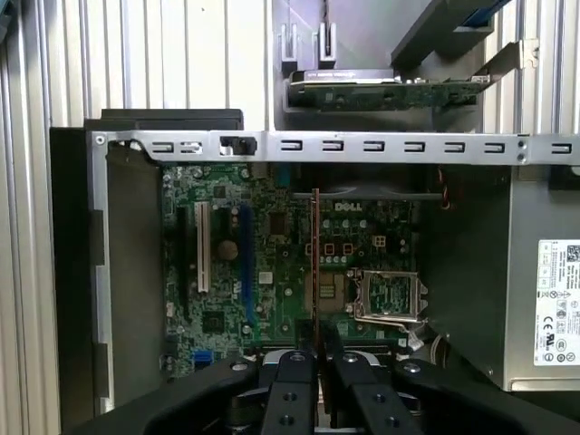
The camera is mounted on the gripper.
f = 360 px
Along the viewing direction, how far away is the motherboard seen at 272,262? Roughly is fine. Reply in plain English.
The camera is separated from the motherboard seen at 272,262 by 35 cm.
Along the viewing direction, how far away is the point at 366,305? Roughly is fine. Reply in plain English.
The camera is separated from the point at 366,305 by 35 cm.
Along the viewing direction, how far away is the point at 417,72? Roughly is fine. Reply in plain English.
The camera is separated from the point at 417,72 by 35 cm.
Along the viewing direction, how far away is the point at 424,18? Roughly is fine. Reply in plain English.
The camera is separated from the point at 424,18 by 26 cm.
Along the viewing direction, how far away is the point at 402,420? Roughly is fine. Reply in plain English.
The camera is separated from the point at 402,420 by 8 cm.
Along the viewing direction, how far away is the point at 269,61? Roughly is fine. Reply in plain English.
The camera is separated from the point at 269,61 by 35 cm.
